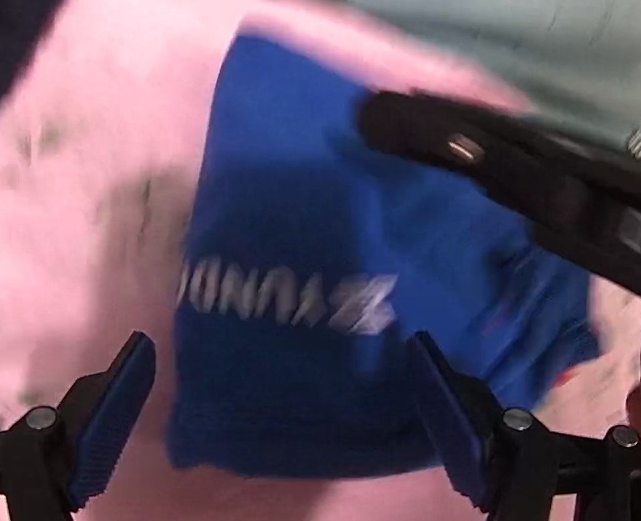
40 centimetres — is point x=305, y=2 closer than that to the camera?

yes

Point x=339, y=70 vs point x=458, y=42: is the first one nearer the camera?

yes

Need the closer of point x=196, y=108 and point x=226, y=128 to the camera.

point x=226, y=128

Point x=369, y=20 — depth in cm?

25 centimetres

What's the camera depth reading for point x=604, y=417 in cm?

21 centimetres

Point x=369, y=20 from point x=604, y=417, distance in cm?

32 centimetres

